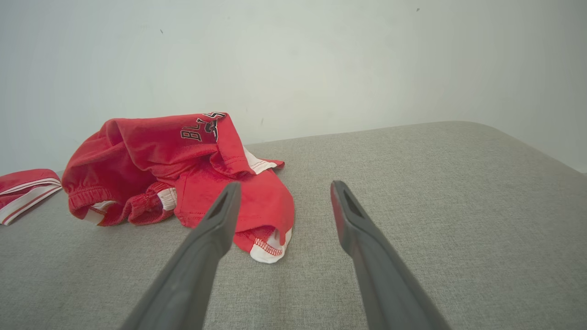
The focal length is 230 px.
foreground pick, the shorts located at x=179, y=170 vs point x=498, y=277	point x=498, y=277
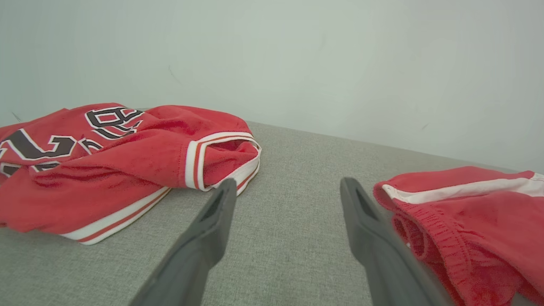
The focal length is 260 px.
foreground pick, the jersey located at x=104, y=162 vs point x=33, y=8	the jersey located at x=104, y=162
